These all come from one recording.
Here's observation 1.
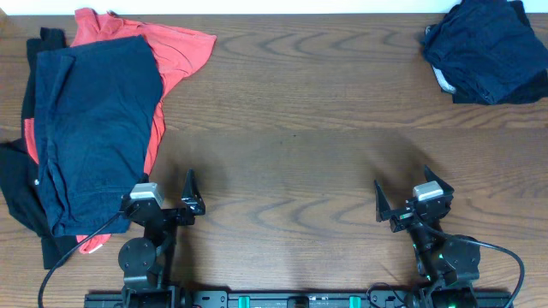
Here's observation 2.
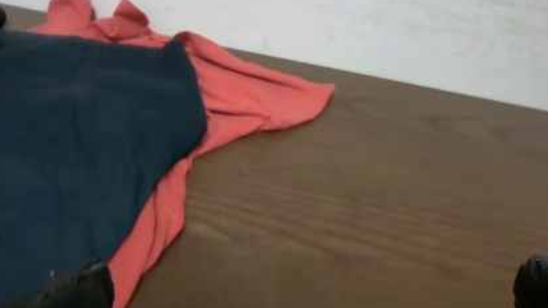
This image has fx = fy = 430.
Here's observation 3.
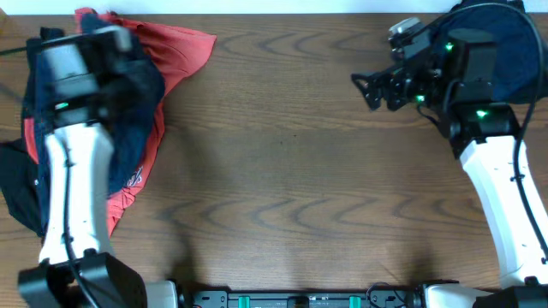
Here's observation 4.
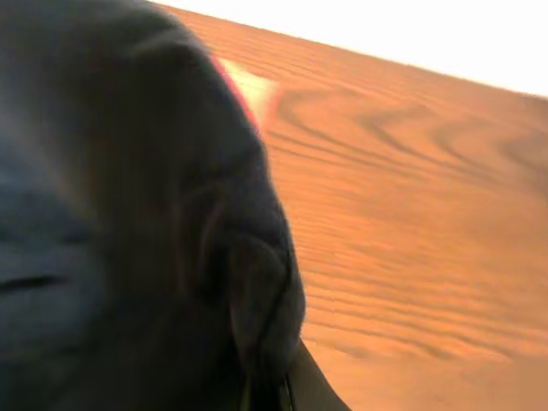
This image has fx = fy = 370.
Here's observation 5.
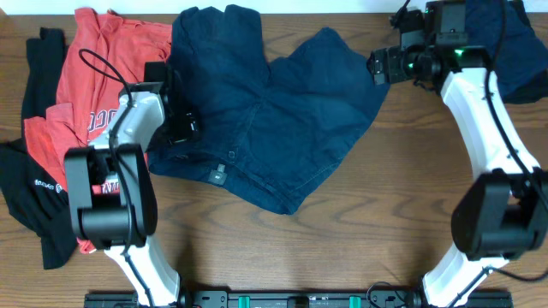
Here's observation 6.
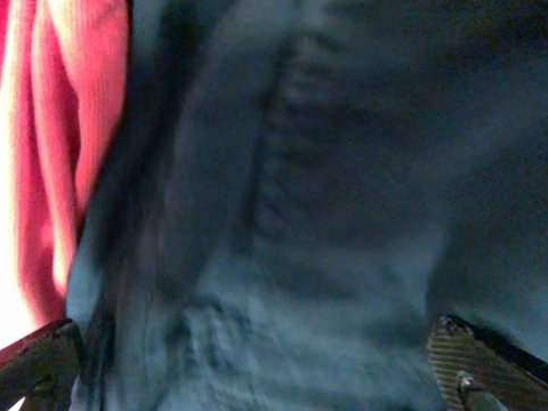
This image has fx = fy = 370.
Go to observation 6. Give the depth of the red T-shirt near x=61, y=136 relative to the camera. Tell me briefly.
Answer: The depth of the red T-shirt near x=61, y=136 is 0.08 m.
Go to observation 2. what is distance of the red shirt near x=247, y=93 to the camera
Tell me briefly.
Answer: The red shirt near x=247, y=93 sits 0.50 m from the camera.
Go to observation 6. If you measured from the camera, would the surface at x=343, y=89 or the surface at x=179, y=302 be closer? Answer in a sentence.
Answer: Between the surface at x=343, y=89 and the surface at x=179, y=302, the one that comes first in depth is the surface at x=343, y=89.
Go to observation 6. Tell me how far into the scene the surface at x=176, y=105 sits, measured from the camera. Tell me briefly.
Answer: The surface at x=176, y=105 sits 0.09 m from the camera.
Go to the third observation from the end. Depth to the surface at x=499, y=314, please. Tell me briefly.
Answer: The surface at x=499, y=314 sits 0.40 m from the camera.
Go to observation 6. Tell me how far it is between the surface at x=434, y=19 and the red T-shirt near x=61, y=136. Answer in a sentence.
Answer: The surface at x=434, y=19 and the red T-shirt near x=61, y=136 are 0.09 m apart.
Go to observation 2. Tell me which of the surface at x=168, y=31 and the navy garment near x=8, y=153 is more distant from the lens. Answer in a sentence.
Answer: Given the surface at x=168, y=31 and the navy garment near x=8, y=153, the farther one from the lens is the surface at x=168, y=31.
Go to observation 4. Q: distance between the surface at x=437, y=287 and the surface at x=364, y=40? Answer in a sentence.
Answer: The distance from the surface at x=437, y=287 to the surface at x=364, y=40 is 0.30 m.
